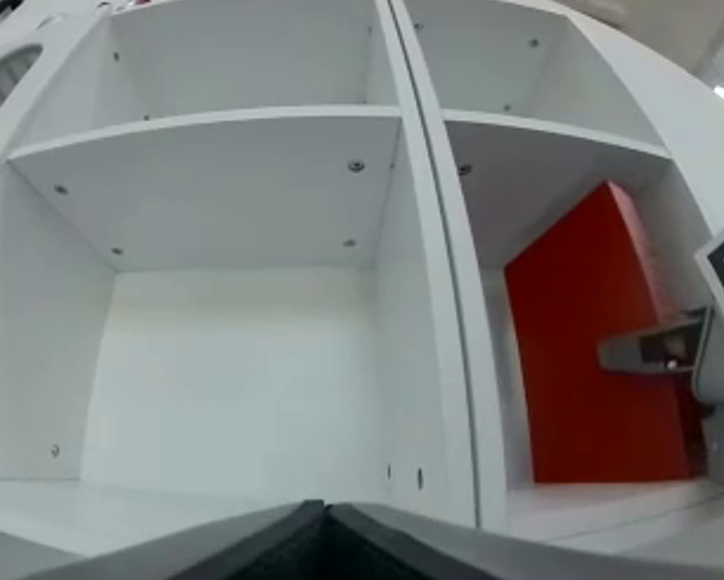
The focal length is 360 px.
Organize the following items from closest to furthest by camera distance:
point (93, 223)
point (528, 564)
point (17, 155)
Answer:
1. point (528, 564)
2. point (17, 155)
3. point (93, 223)

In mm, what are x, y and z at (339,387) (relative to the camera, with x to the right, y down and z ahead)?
(-27, 120, 428)

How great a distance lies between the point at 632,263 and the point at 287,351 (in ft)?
1.255

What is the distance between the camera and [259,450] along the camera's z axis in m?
0.385

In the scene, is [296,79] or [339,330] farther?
[296,79]

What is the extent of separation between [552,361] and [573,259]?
106 millimetres

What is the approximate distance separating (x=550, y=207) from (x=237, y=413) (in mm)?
441

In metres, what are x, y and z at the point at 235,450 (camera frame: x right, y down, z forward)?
(-0.150, 0.191, 0.382)

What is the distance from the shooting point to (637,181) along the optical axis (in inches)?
13.47

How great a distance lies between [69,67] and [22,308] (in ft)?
1.047

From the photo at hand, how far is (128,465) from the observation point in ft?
1.174

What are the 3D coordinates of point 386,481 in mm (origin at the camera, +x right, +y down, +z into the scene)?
(30, 208, 356)

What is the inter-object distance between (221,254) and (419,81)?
0.319 meters

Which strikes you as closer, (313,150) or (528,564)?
(528,564)

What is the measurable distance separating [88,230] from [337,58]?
0.452 m

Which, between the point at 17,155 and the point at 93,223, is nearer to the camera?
the point at 17,155

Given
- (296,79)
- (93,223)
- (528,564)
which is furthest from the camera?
(296,79)

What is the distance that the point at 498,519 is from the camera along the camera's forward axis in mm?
159

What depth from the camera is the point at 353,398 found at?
16.64 inches

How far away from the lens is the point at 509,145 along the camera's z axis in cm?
31.2

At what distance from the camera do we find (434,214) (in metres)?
0.241

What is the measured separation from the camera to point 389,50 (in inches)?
13.35

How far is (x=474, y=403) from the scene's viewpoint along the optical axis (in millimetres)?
186
